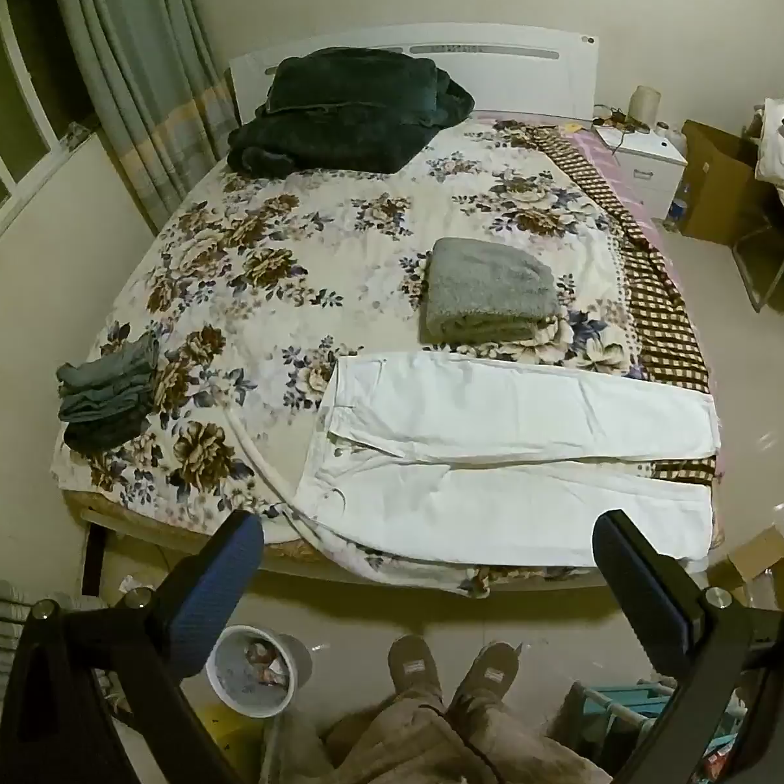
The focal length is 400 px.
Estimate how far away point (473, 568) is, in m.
0.690
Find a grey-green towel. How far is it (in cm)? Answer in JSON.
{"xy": [486, 291], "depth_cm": 82.4}
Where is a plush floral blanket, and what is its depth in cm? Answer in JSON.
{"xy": [266, 280], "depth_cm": 101.9}
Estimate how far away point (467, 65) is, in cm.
142.3
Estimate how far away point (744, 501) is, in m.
1.114
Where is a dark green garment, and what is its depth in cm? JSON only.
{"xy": [338, 106], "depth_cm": 122.9}
